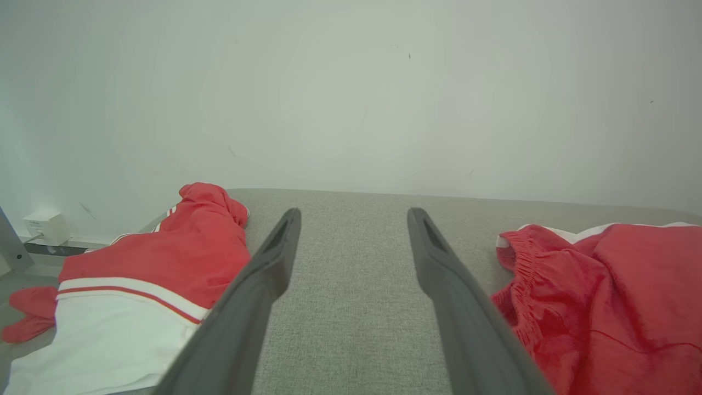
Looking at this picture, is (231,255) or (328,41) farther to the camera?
(328,41)

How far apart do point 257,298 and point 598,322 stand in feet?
0.898

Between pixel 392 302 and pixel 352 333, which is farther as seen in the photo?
pixel 392 302

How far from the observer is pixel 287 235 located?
0.090m

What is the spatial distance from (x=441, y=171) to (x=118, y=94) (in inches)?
30.46

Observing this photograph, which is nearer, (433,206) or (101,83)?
(433,206)

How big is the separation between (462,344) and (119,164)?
0.862 meters

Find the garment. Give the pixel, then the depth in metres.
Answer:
(165, 263), 0.255 metres

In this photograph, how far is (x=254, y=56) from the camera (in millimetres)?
541

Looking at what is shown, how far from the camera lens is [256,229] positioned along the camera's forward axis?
14.11 inches

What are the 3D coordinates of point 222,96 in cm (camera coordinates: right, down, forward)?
(-28.6, -25.3, 57.4)

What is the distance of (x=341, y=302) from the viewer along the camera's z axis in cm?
25.0

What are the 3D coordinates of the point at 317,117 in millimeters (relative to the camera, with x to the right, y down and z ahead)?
(-77, -208, 589)

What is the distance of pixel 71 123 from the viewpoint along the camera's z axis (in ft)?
1.979

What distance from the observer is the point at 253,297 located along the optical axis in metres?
0.069

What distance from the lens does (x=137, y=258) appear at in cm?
26.4

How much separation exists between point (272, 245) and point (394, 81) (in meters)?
0.559

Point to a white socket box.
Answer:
(41, 226)

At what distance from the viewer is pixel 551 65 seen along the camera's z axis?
0.529 meters
